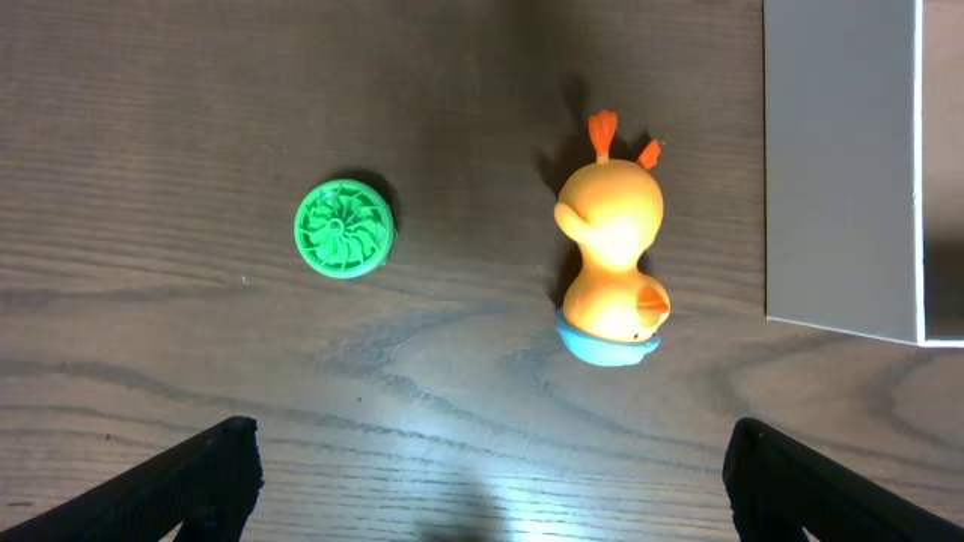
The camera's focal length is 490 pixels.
* **the toy @ (613, 310) depth along approach from fingertips:** 5 inches.
* **L/R of the toy @ (613, 310) w.r.t. gripper:** Right.
